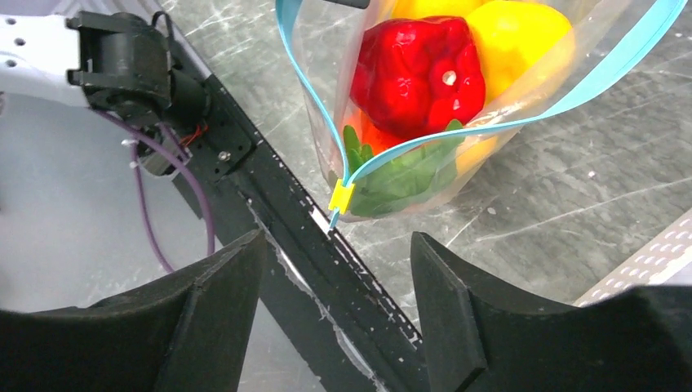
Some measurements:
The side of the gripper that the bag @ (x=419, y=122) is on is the right.
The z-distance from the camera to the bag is 8.0 in.
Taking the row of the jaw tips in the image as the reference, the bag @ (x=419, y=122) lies above it.
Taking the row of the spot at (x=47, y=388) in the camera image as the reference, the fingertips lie above it.
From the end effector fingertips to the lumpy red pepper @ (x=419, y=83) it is 4.1 in.
